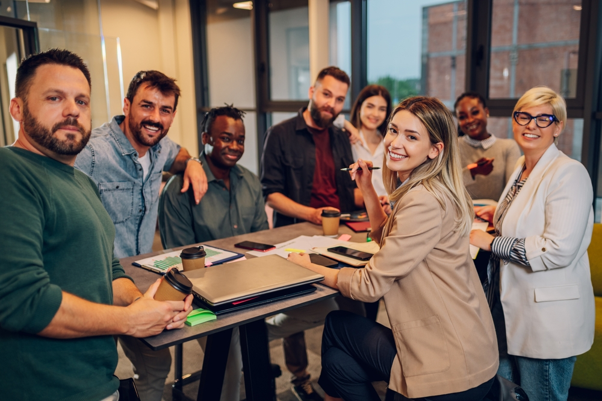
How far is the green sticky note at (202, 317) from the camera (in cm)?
125.5
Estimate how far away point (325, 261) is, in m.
1.70
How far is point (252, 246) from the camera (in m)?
1.95
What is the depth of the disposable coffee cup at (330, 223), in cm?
217.2
